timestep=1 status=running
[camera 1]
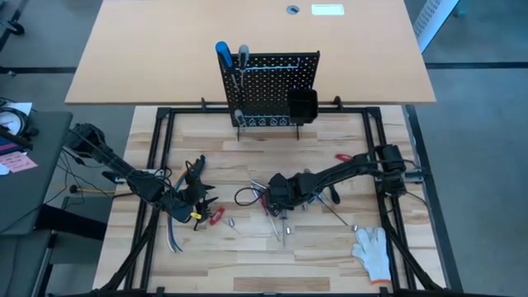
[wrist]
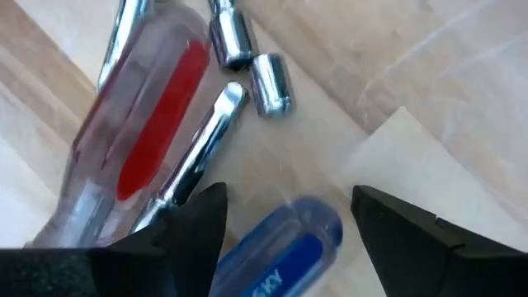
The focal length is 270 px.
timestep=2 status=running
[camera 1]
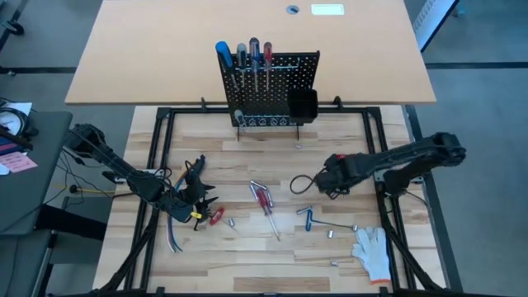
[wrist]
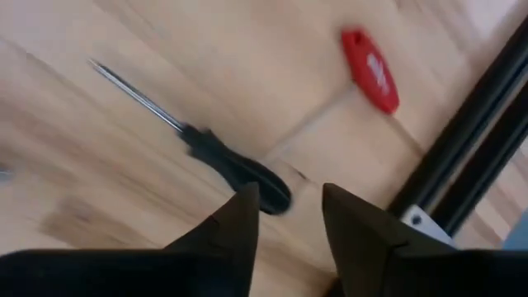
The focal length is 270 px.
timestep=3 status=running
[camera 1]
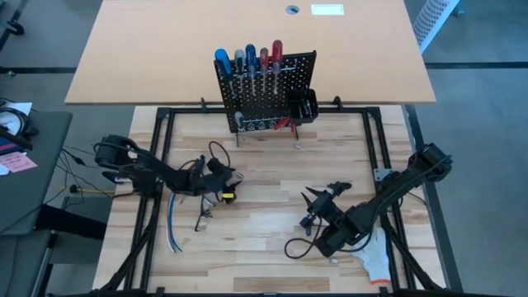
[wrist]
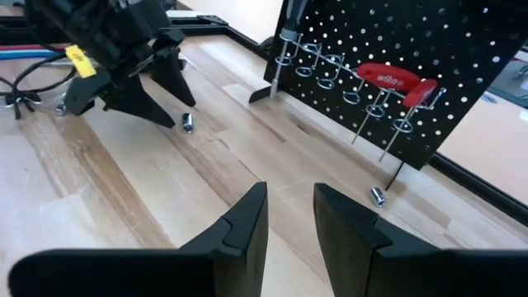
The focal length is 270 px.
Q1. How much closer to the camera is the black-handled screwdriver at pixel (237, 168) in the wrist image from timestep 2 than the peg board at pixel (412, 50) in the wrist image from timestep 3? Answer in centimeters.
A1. 16.7

